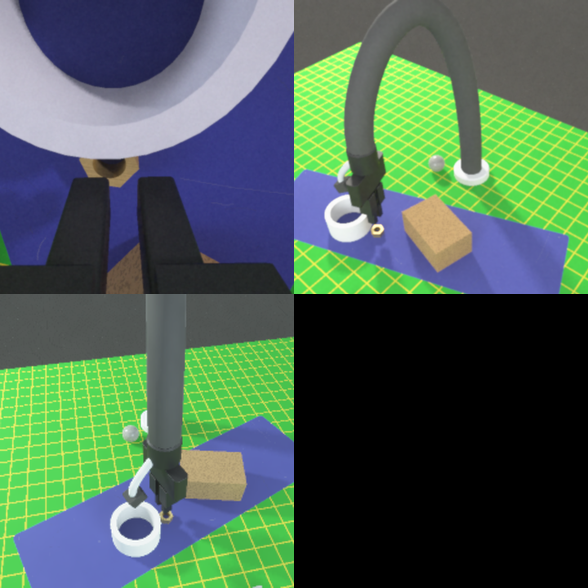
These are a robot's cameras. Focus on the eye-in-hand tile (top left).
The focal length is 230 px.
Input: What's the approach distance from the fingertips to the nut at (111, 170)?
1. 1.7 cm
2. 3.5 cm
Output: 2
